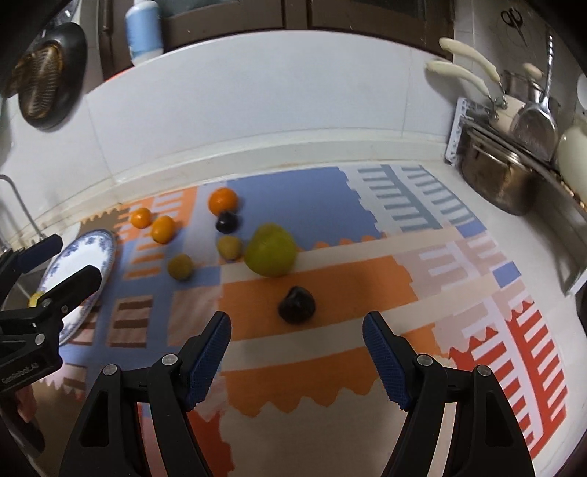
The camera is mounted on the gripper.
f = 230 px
Q1. In this photo, does the dark plum near 296,305 lie less than 7 cm from the point the shot was taken from? Write 1 for yes and 0 for no.
A1. 0

Q2. Give the depth of the spot at pixel 187,240 relative to the camera.
A2. 25.6 cm

Q3. Of the apple near 270,250 and the spot at pixel 137,132, which lies nearer to the camera?
A3. the apple near 270,250

Q4. What is the distance between the apple near 270,250 and the spot at pixel 367,385, measured point to point?
A4. 13.2 cm

Q5. Guess how far the spot at pixel 160,159 is from the lens.
A5. 32.4 cm

Q6. What is the distance between the camera and the spot at pixel 203,166?
A6. 34.4 cm

